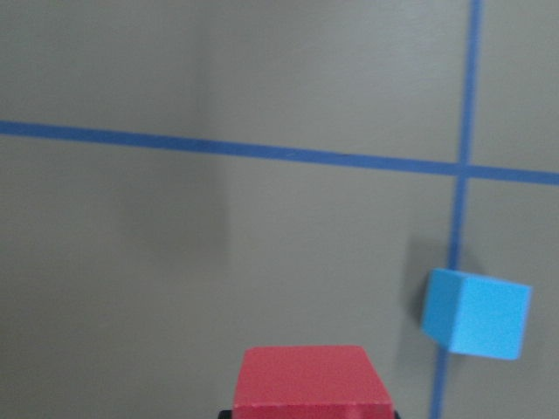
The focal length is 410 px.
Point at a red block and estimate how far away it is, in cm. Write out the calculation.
Pixel: (286, 381)
Endpoints: (238, 382), (382, 382)
Span in pixels = 382 - 238 = 144 px
Real span: about 4.9 cm
Distance = focal length * real span / span in pixels = 410 * 4.9 / 144 = 14.0 cm
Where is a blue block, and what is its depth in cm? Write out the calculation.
Pixel: (474, 313)
Endpoints: (468, 354), (482, 276)
Span in pixels = sqrt((482 - 468)^2 + (354 - 276)^2) = 79 px
Real span: about 5.3 cm
Distance = focal length * real span / span in pixels = 410 * 5.3 / 79 = 27.5 cm
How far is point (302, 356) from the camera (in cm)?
15.7
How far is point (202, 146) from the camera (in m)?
0.309
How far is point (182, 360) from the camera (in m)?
0.309
